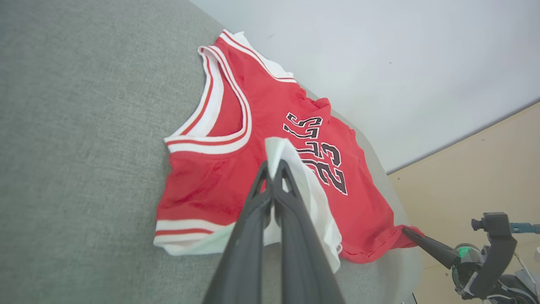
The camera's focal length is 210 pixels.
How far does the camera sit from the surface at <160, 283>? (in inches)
5.5
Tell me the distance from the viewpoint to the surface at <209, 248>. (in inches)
6.5
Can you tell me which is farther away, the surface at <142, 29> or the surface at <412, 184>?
surface at <412, 184>
